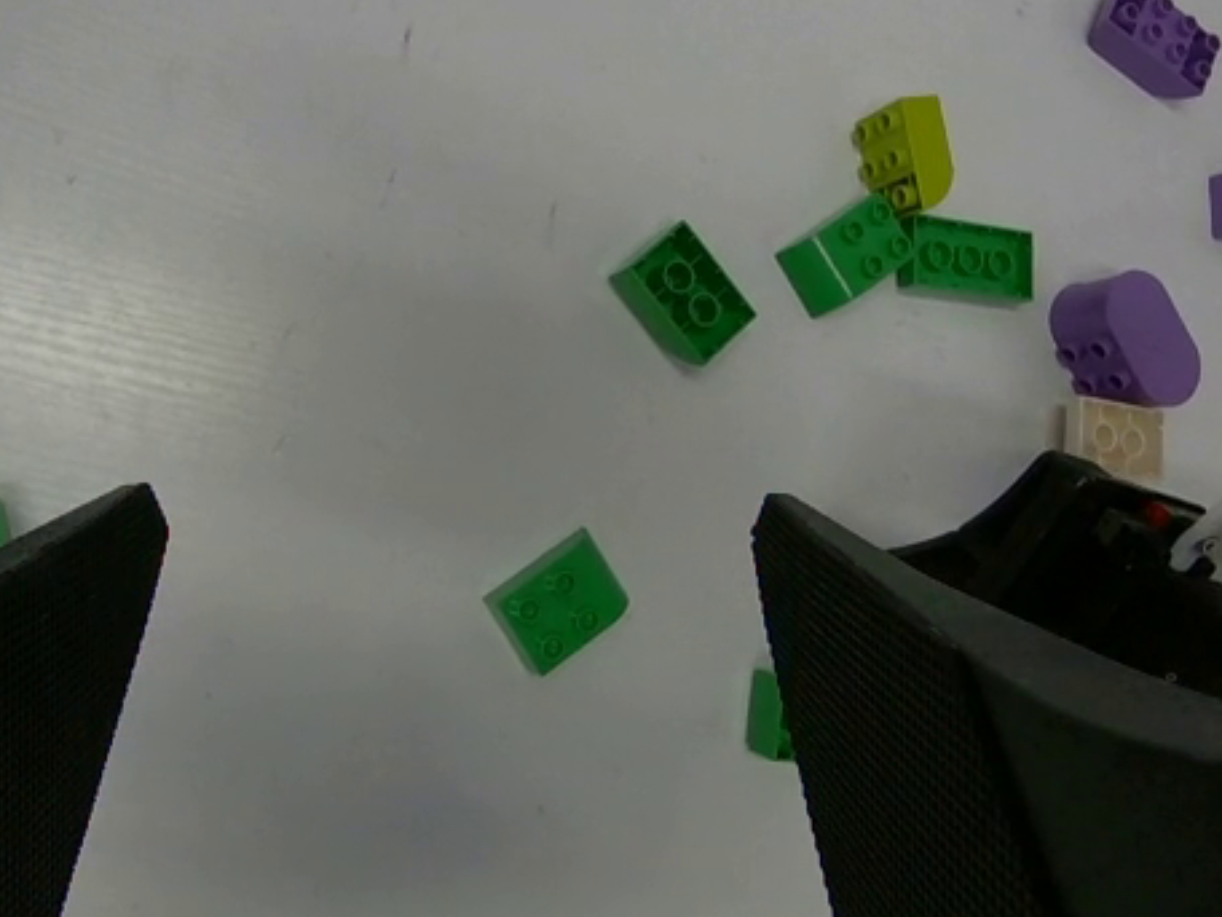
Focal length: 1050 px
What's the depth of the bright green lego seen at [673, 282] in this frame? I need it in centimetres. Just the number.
40.5
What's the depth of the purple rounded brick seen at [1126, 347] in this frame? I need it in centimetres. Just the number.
44.5
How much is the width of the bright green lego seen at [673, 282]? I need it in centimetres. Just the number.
4.8
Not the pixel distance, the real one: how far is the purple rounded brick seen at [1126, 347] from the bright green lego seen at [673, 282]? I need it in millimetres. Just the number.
207
